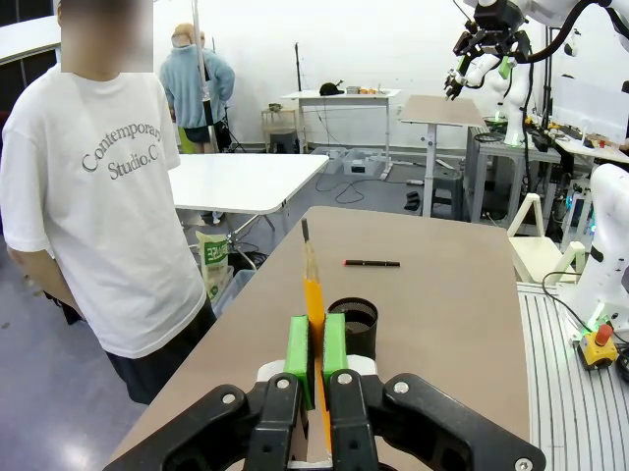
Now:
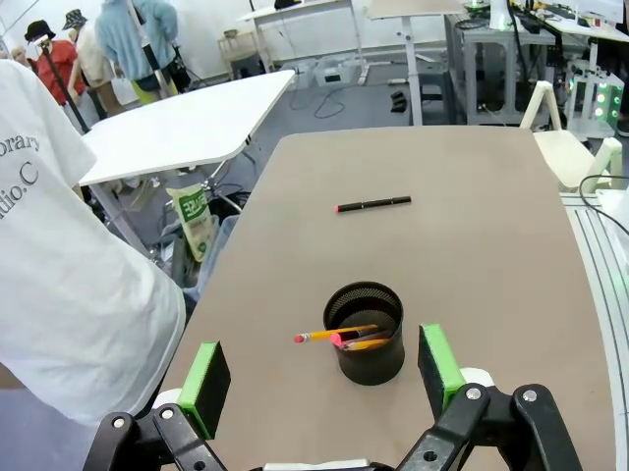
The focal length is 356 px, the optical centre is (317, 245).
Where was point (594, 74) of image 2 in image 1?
[591, 192]
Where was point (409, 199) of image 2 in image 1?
[398, 264]
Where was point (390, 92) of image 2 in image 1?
[407, 191]
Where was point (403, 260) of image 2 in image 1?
[386, 302]
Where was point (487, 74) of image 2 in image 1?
[497, 185]
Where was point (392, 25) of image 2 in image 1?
[419, 129]
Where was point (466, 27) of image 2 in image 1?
[483, 140]
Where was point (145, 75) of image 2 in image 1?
[195, 125]
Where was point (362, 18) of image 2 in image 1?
[394, 118]
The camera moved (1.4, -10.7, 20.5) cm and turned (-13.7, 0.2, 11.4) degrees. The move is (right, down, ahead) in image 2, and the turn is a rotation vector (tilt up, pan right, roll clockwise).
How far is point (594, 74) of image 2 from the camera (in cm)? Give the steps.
Same point in image 1: (591, 192)
Lens distortion: too large to triangulate
Estimated depth ≈ 168.1 cm
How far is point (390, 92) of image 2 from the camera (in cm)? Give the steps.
Same point in image 1: (407, 191)
Lens distortion: too large to triangulate
Estimated depth ≈ 302.7 cm
